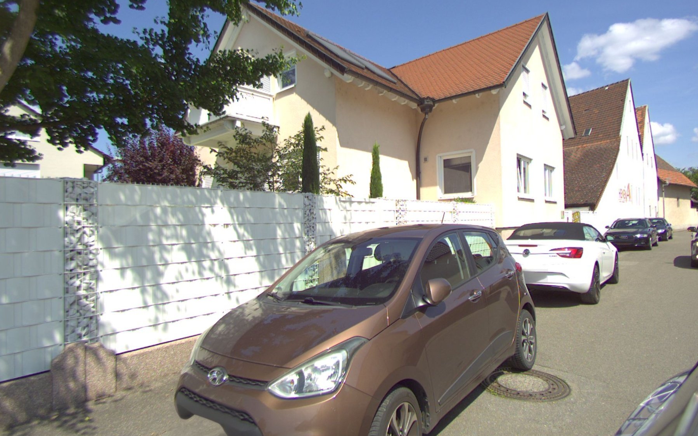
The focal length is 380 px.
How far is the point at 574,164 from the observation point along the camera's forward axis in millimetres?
24260

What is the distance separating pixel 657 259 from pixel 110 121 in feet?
52.2

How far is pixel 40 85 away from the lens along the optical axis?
4.27m

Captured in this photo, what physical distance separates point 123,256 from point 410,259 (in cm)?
312

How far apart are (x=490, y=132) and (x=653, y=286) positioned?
541 cm

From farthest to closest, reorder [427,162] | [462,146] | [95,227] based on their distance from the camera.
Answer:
[427,162], [462,146], [95,227]

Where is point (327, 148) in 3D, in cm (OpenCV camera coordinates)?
(-57, -177, 1020)

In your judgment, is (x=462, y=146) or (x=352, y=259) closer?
(x=352, y=259)

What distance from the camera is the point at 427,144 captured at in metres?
12.7

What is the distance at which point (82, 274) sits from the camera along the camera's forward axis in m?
3.50

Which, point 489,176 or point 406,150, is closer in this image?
point 489,176

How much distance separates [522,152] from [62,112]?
12.1 meters

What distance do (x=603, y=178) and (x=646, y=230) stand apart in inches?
186

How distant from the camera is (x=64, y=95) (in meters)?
4.79

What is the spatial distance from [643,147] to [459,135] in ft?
87.2

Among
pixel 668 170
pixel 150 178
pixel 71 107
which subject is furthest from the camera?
pixel 668 170

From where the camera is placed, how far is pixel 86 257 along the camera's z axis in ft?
11.5

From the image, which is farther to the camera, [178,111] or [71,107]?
[178,111]

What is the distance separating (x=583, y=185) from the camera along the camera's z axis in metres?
21.6

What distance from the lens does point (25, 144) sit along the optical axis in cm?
680

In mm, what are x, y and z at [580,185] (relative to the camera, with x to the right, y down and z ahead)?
(12989, -1739, 21751)

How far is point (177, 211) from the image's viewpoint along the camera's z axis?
4.22m

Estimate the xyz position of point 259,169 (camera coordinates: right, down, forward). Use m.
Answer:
(-1.94, -1.00, 8.27)
